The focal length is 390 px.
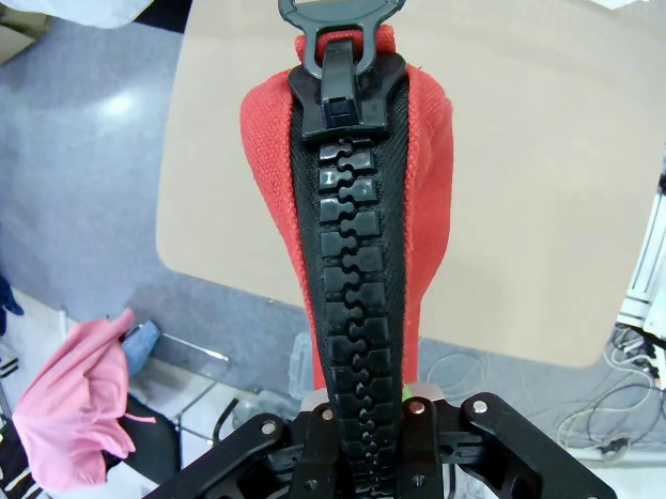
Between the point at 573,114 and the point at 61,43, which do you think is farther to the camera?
the point at 61,43

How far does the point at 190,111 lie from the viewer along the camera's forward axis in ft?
1.404

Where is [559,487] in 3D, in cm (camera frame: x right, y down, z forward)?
(5.3, 5.5, 6.7)

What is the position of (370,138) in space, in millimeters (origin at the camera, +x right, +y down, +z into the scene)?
(8, -25, 85)

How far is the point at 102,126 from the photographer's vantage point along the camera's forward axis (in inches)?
57.15

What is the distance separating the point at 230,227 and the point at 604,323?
0.478 m

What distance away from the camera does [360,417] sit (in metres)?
0.085

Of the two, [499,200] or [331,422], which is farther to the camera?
[499,200]

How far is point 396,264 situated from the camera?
0.083 m

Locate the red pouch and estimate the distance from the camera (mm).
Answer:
(429,207), 116 mm

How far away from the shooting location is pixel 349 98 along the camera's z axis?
0.082 metres

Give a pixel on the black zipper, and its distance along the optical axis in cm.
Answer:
(342, 262), 8.1 cm

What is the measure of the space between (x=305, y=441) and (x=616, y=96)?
18.18 inches

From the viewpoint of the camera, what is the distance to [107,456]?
1357 millimetres

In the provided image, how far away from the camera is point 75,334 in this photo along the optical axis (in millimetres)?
1445

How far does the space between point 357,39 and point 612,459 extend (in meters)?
2.074

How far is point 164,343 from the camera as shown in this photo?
166.3 centimetres

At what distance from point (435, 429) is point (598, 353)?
44.6 cm

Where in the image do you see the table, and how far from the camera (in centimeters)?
[545, 155], 36.6 centimeters

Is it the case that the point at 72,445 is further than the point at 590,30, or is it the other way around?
the point at 72,445
